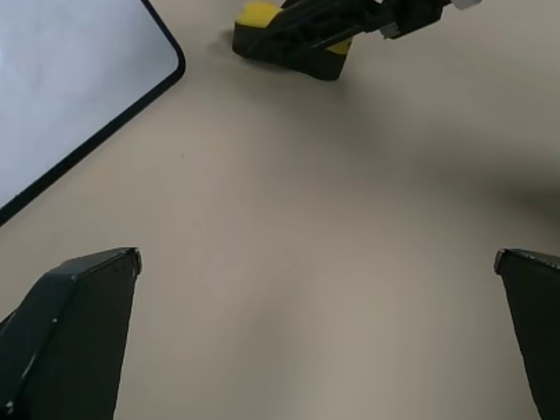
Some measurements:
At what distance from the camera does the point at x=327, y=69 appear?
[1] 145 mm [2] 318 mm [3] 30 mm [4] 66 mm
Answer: 2
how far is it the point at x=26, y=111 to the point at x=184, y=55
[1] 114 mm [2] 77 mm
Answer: 1
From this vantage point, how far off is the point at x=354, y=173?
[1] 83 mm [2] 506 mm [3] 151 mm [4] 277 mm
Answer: 4
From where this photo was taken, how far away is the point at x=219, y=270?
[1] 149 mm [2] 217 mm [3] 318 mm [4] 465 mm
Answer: 2
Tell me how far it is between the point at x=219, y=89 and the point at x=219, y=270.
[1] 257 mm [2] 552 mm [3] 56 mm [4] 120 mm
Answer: 4
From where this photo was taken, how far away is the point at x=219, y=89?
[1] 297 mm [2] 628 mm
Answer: 1
